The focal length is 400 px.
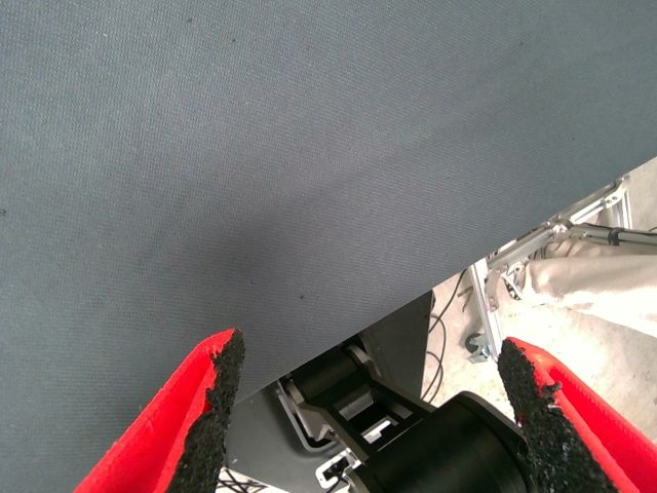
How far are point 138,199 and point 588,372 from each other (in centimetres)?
198.1

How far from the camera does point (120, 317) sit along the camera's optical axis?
0.123 m

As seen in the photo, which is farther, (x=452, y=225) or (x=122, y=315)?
(x=452, y=225)

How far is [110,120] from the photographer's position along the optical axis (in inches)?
4.50

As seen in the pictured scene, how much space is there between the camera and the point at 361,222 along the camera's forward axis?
0.151 metres

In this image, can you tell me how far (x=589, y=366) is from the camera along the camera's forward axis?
1.659 m

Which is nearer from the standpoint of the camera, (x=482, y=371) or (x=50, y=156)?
(x=50, y=156)

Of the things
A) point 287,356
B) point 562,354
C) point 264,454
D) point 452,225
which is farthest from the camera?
point 562,354

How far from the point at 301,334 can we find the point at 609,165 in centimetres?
17.8

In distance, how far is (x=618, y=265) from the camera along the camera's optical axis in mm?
1089

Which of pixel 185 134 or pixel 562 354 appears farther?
pixel 562 354

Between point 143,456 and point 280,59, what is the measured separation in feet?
0.386

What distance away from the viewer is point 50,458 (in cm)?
12.1

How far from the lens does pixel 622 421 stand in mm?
68

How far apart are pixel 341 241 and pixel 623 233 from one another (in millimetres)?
1262

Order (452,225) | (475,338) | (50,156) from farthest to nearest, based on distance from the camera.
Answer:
(475,338)
(452,225)
(50,156)

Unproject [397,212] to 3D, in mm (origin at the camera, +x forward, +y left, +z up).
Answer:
(157, -24, 15)

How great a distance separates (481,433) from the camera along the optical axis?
0.403m

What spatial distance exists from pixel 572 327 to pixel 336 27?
1.748 metres

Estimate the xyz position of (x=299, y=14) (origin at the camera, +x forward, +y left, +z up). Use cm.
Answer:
(13.0, 1.2, 7.8)

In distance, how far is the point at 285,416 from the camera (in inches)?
31.39

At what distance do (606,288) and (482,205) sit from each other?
1.169m

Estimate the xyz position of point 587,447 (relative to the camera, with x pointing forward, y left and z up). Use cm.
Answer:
(6.4, -4.1, -3.2)
